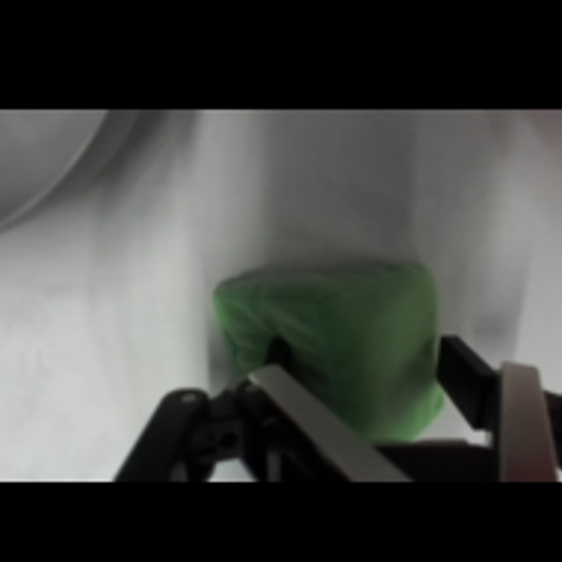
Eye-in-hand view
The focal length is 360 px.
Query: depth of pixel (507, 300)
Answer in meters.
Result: Roughly 0.168 meters
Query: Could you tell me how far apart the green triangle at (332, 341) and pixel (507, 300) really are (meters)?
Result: Roughly 0.100 meters
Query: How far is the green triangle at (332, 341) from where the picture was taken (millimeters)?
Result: Roughly 126 millimeters
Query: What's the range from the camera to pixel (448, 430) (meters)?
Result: Roughly 0.182 meters
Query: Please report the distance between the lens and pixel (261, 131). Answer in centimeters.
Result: Roughly 15.4 centimeters
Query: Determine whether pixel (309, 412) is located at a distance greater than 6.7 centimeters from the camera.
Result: Yes
